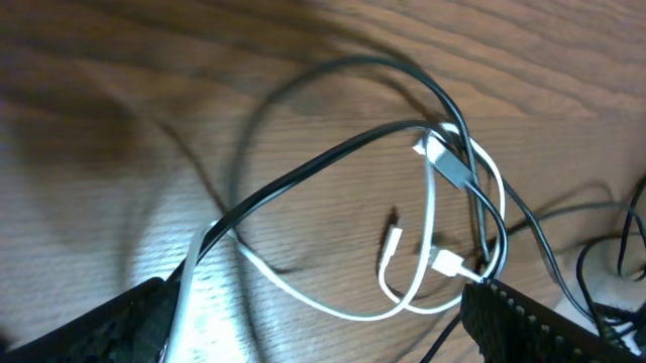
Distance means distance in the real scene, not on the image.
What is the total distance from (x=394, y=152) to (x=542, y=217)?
182mm

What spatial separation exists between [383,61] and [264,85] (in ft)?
0.214

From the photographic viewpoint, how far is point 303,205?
16.6 centimetres

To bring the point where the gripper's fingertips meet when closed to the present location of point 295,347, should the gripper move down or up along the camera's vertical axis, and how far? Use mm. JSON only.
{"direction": "down", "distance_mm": 60}

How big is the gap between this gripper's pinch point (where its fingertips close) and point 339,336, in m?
0.121

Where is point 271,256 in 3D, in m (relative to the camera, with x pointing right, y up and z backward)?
(-0.027, -0.037, -0.164)

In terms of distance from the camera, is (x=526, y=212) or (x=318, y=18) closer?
(x=318, y=18)

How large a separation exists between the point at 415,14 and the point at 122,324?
182mm

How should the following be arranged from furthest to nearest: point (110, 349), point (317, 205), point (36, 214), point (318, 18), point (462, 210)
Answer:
point (462, 210) > point (317, 205) > point (318, 18) > point (36, 214) > point (110, 349)

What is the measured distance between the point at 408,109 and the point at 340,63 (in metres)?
0.050

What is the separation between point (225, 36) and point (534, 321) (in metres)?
0.138

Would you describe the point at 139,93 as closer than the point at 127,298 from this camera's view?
No

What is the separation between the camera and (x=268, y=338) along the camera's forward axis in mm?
175

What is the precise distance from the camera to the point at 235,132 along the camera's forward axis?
0.466ft

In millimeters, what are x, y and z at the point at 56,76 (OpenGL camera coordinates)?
(-91, 36, -109)

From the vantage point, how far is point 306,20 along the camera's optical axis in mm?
146

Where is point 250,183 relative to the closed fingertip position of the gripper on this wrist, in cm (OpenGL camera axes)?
(-3.3, 3.3, -5.5)

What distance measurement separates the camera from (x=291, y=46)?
14.5 cm

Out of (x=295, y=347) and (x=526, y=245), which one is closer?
(x=295, y=347)

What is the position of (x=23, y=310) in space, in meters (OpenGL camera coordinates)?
(-0.112, -0.047, -0.120)

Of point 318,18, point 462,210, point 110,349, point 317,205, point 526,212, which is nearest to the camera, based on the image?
point 110,349

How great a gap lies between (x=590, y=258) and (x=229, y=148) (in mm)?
395

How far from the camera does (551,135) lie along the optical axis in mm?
258

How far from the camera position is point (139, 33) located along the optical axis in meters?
0.118

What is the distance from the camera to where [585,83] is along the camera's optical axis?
266 mm

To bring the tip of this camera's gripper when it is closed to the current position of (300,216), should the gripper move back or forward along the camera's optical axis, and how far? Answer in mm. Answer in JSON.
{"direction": "forward", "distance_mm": 71}

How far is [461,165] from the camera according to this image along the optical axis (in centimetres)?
20.6
